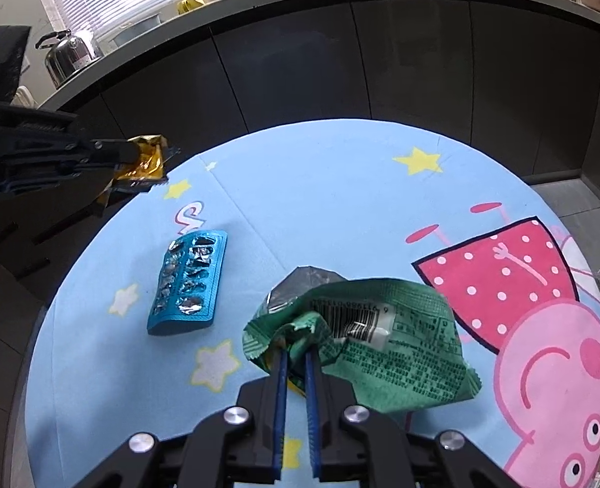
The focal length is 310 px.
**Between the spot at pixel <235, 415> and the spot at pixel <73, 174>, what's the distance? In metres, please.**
0.21 m

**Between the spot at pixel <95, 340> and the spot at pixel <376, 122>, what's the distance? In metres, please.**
0.41 m

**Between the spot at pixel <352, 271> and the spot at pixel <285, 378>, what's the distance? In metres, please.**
0.13 m

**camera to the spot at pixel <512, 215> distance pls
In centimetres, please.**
21 cm

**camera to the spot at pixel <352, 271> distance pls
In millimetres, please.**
220 mm

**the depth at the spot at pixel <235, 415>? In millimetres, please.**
74 mm

